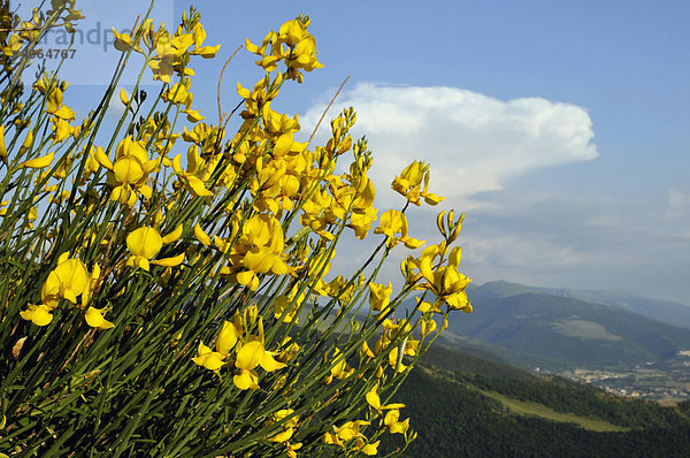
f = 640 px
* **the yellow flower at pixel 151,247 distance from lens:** 29.9 cm
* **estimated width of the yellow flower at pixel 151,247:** 2.6 cm
